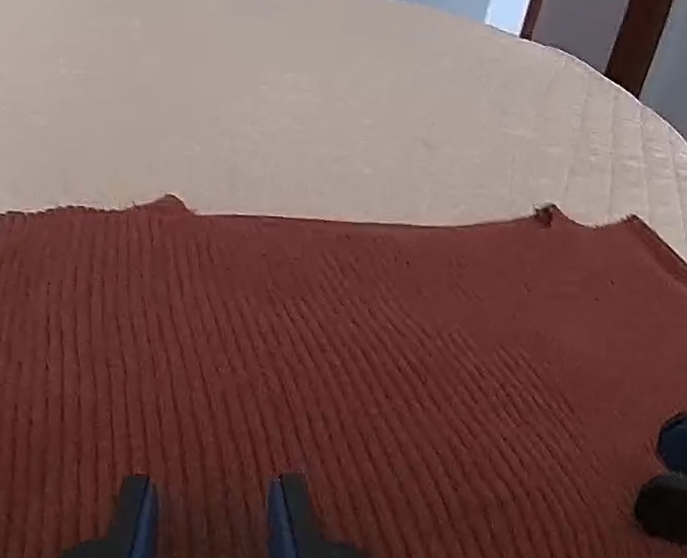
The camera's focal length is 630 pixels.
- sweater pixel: [318, 401]
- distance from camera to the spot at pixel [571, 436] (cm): 17.4
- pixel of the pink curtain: not in view
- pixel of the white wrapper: no white wrapper in this image
